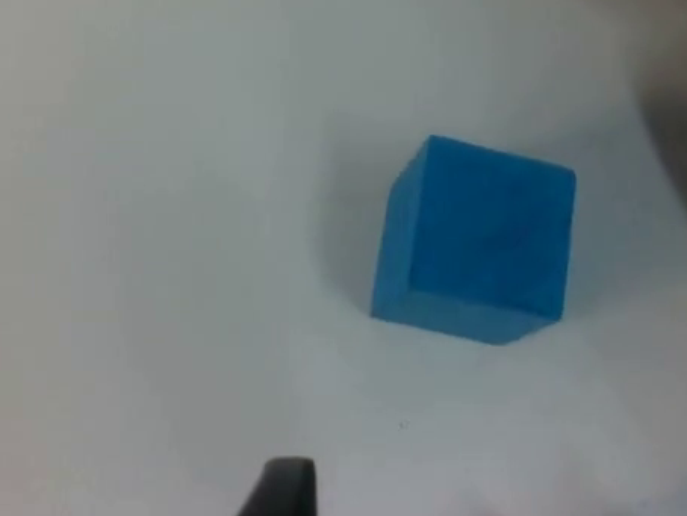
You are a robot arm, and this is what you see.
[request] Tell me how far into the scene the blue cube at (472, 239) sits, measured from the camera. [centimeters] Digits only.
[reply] 28.0
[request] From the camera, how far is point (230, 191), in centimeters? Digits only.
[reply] 32.2
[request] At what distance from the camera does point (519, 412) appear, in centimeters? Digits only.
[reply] 32.0
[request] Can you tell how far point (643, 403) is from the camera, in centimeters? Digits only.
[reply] 32.9
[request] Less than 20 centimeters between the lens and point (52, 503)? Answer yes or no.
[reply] no
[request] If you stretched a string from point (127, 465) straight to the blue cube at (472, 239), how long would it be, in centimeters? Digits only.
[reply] 12.8
